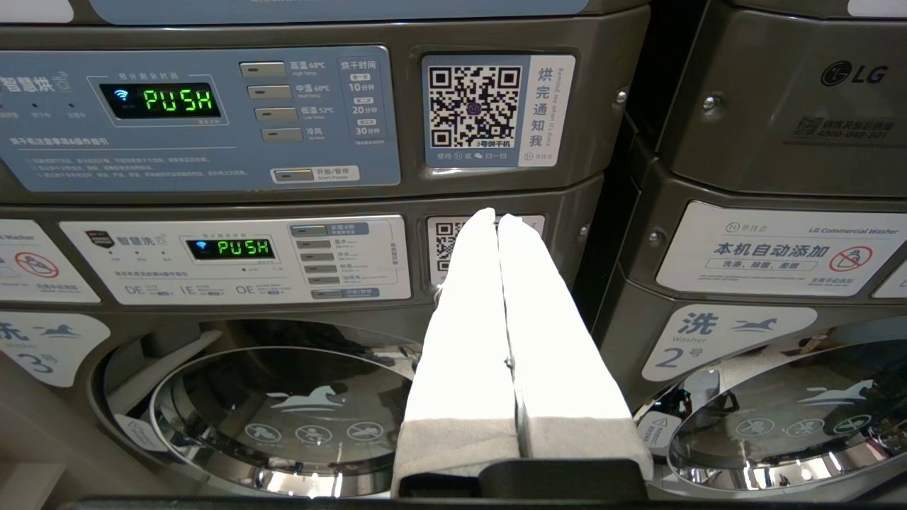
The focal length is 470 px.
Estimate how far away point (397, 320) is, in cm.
47.3
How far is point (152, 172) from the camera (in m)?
0.336
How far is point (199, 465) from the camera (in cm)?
69.5
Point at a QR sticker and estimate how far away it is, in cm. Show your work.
Position in the image: (489, 109)
Endpoints: (422, 110), (565, 110)
Size in pixels = 565 - 422 = 143 px
Actual size ≈ 9.9 cm
Distance = focal length × actual size / size in pixels = 470 × 9.9 / 143 = 32.5 cm
